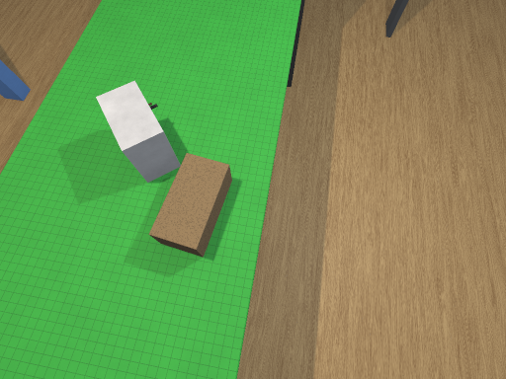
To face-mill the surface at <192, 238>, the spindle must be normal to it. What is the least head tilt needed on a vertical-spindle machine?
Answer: 0°
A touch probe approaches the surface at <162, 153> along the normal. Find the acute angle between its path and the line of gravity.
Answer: 90°
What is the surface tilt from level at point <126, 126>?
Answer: 0°
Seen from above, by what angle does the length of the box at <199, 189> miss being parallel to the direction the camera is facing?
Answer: 18°
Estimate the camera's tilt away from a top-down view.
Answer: 23°
